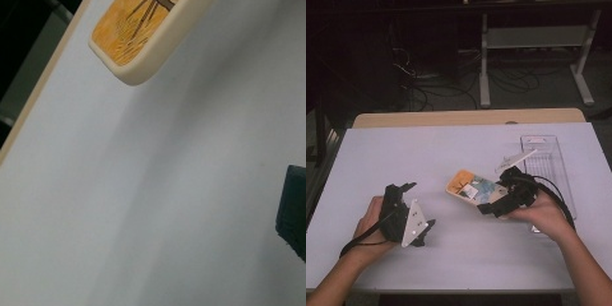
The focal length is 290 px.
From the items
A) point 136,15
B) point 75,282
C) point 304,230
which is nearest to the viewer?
point 304,230

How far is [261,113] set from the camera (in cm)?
17.7

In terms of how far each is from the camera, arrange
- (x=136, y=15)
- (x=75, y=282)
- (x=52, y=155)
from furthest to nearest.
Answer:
(x=52, y=155) > (x=75, y=282) > (x=136, y=15)

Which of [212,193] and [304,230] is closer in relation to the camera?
[304,230]

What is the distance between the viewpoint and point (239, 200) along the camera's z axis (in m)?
0.160

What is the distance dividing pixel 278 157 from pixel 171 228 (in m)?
0.071

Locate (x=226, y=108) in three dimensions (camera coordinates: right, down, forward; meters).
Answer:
(0.046, -0.028, 0.193)

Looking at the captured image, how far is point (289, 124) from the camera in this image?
0.164 meters

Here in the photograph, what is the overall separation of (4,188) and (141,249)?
0.237 m

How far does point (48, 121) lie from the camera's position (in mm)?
345

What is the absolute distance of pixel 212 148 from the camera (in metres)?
0.185

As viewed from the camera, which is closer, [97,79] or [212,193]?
[212,193]

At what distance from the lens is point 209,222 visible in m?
0.164

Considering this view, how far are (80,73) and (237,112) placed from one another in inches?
8.98

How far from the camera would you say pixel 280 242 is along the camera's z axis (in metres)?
0.140

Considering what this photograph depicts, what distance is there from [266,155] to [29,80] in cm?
190.3

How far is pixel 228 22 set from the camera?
0.230 meters

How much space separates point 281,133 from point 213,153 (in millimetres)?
38

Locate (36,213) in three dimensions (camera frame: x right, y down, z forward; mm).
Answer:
(-114, 60, 270)

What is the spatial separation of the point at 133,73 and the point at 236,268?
0.105 meters

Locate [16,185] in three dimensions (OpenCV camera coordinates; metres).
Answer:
(-0.160, 0.038, 0.320)

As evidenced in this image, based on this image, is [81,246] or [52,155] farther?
[52,155]

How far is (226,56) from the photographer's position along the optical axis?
0.214m
